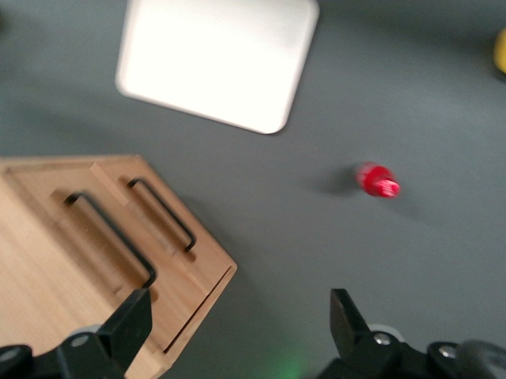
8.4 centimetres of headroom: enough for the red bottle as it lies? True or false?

False

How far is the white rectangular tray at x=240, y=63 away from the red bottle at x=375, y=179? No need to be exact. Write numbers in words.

Thirty-five centimetres

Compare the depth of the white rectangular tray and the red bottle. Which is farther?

The white rectangular tray

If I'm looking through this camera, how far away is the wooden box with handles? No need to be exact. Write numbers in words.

Forty centimetres

